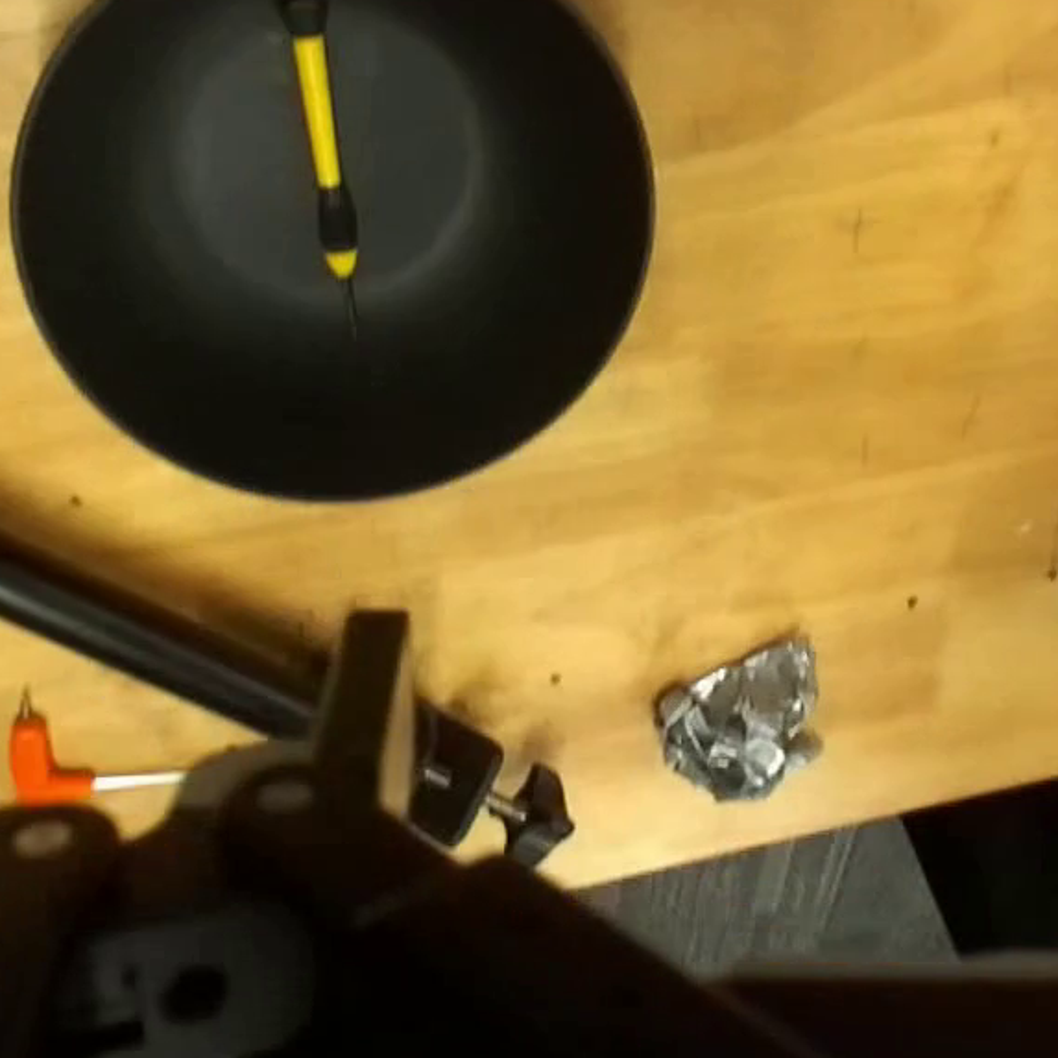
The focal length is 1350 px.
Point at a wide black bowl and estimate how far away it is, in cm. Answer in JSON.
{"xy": [292, 403], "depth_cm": 42.3}
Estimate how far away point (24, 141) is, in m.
0.329
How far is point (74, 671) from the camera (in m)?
0.522
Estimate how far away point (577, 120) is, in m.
0.374
